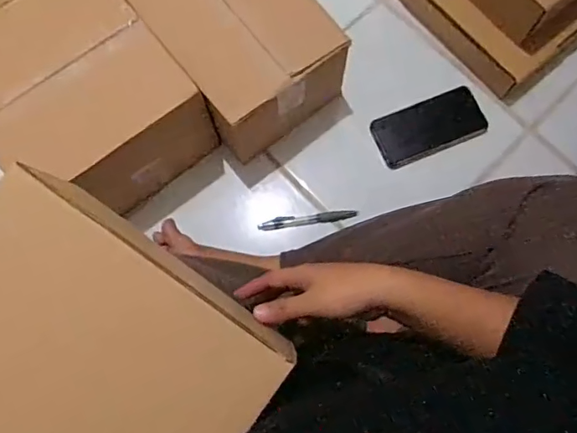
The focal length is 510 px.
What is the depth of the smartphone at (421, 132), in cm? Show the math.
Edges: (377, 147), (479, 105)
Actual size across the line of sight ≈ 16.2 cm
Size in the image = sqrt((479 - 377)^2 + (147 - 105)^2) = 110 px
Depth = focal length * actual size / size in the image = 510 * 16.2 / 110 = 75.1 cm
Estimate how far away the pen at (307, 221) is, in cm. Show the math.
Edges: (257, 225), (358, 213)
Actual size across the line of sight ≈ 14.2 cm
Size in the image = sqrt((358 - 257)^2 + (225 - 213)^2) = 102 px
Depth = focal length * actual size / size in the image = 510 * 14.2 / 102 = 71.0 cm
